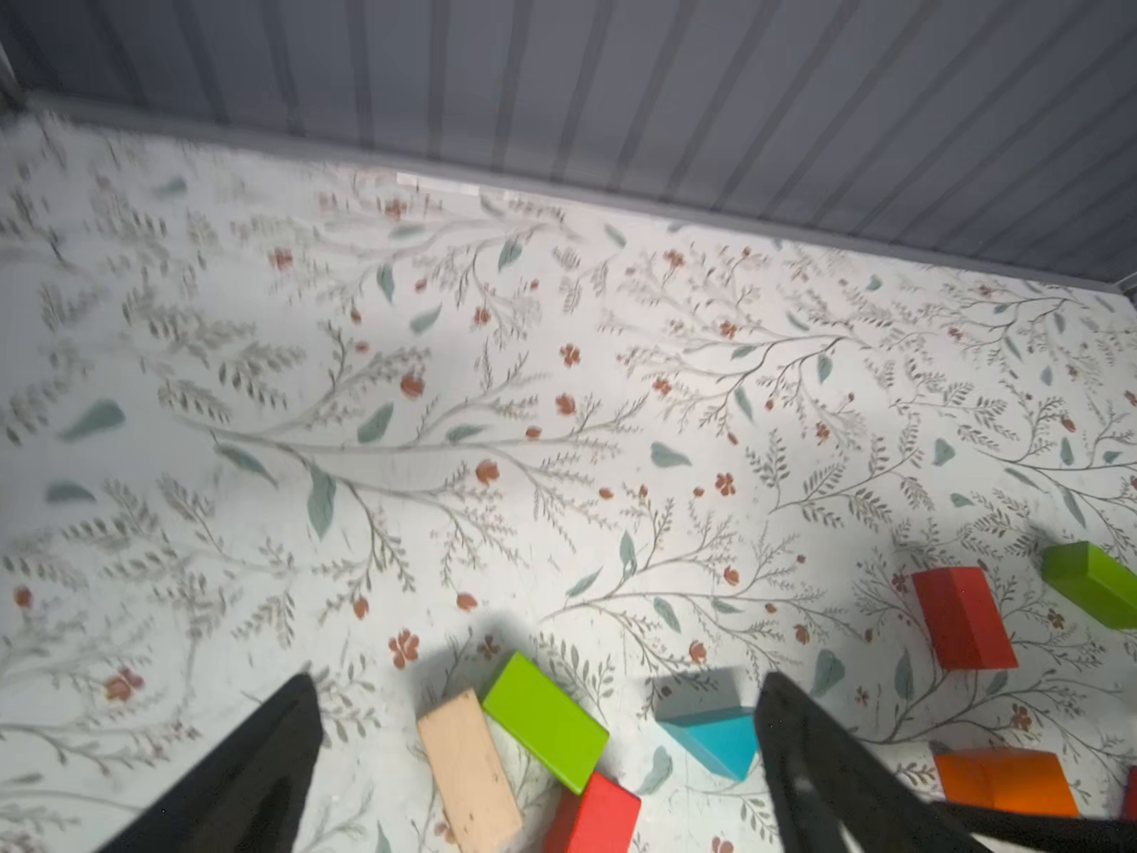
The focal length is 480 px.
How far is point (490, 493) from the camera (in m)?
0.298
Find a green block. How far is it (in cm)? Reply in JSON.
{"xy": [543, 718], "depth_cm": 23.0}
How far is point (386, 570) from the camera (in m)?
0.266
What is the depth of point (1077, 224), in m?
0.525
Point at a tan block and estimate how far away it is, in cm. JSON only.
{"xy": [457, 738], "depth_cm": 22.0}
